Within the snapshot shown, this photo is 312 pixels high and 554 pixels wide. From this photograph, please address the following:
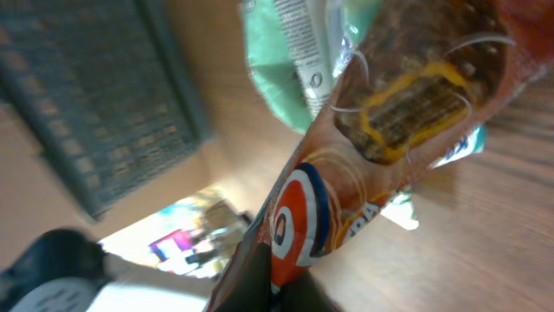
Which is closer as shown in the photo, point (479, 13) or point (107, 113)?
point (479, 13)

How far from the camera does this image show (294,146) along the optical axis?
0.289m

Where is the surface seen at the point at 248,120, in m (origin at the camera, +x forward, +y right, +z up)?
(0.377, -0.035, 0.047)

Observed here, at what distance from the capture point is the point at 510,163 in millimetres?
119

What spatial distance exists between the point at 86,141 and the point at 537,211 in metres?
0.585

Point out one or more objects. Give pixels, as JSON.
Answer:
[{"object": "orange snack packet", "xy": [389, 130]}, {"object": "dark grey mesh basket", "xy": [96, 104]}]

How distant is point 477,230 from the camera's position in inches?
5.81

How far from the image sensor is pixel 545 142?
10.5 centimetres

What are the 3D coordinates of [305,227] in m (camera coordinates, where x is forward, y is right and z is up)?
(0.071, 0.008, -0.018)

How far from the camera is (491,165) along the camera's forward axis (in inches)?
4.99

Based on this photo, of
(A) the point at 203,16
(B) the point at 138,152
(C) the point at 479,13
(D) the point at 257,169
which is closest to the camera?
(C) the point at 479,13

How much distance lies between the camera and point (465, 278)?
0.170 meters

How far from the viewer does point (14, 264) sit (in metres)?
0.312

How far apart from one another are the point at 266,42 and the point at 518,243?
16.7cm

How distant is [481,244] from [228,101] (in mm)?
343

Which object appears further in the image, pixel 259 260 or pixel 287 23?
pixel 287 23

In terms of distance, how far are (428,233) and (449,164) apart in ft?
0.191

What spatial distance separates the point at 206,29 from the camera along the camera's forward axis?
0.366 m
